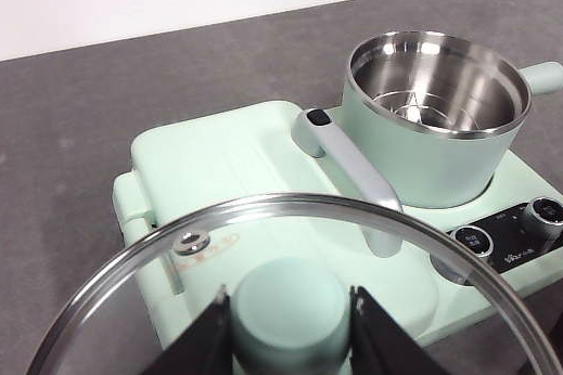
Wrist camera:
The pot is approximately fourteen centimetres in width.
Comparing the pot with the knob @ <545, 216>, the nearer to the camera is the knob.
